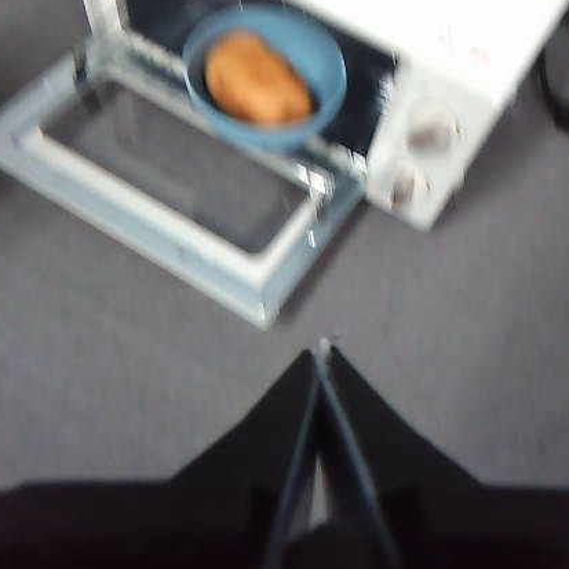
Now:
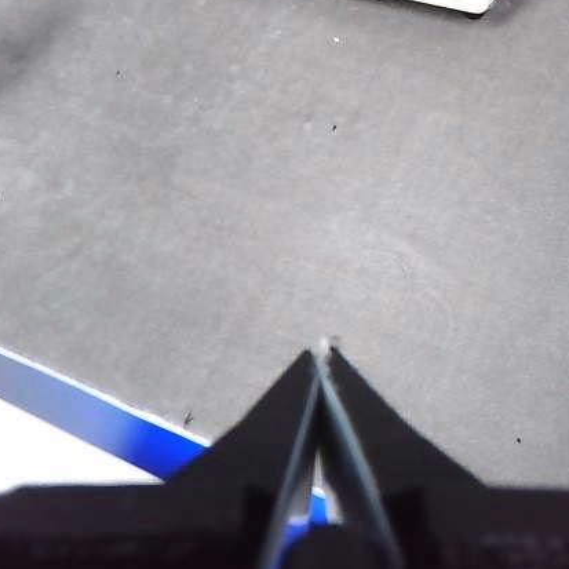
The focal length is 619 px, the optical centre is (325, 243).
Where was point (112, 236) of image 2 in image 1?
[28, 379]
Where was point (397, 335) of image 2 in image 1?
hidden
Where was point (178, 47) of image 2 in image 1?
[128, 173]
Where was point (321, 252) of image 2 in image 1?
hidden
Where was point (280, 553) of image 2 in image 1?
on the gripper
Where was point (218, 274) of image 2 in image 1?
[137, 445]
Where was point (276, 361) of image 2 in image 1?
hidden
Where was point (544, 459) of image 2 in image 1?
out of view
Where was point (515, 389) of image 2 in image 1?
out of view
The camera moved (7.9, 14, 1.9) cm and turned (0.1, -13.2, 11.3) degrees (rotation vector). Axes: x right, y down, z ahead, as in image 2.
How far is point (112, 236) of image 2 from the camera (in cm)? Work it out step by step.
Match in image 1: (28, 379)
Lens distortion: small
Without the rotation = (28, 379) rotated by (-0.1, 13.2, -11.3) degrees = (217, 408)
Parallax in y = 408 - 236 = 172 px
Pixels from centre = 408 - 243 = 165 px
Depth = (focal length * move down - pixels from centre * move ahead) / parallax = (619 * 14 - 165 * 1.9) / 172 = (8666 - 313.5) / 172 = 8352.5 / 172 = 48.6 cm
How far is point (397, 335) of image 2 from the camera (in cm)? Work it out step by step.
Match in image 1: hidden, so can't triangulate
Estimated depth ~ 41.2 cm
